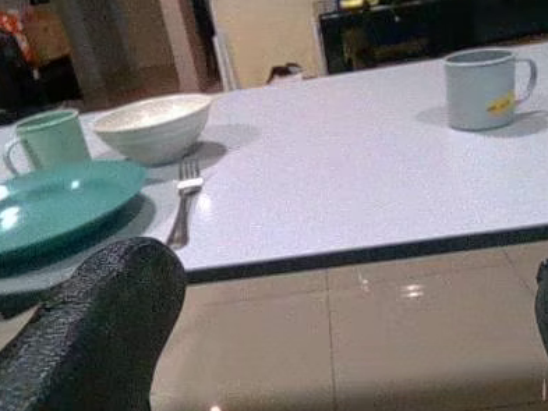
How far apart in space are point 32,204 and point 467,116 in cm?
50.3

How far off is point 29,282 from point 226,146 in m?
0.352

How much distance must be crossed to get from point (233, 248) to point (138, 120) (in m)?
0.387

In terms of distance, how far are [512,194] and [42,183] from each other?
0.509m

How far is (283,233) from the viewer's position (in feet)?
1.639

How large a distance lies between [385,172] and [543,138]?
174 mm

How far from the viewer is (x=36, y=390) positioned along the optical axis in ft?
0.203

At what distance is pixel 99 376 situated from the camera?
0.071m

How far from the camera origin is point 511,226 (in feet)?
1.434

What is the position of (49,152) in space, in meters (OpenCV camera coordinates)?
(-0.275, -0.064, 0.720)

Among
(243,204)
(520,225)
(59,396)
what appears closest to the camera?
(59,396)

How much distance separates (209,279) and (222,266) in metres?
0.016

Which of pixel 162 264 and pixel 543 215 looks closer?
pixel 162 264

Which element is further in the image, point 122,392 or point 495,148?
point 495,148

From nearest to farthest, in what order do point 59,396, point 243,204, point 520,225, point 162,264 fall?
point 59,396, point 162,264, point 520,225, point 243,204

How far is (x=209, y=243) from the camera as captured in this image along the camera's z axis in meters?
0.505

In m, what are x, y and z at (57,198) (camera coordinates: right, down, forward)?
(-0.241, -0.007, 0.653)

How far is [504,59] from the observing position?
2.017 ft

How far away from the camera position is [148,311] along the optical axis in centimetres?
8.9

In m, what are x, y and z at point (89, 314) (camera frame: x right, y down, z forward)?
(-0.023, 0.014, 0.074)

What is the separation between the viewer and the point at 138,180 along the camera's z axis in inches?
24.00

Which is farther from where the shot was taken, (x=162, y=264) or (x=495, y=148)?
(x=495, y=148)

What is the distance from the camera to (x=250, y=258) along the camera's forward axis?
46.7 centimetres
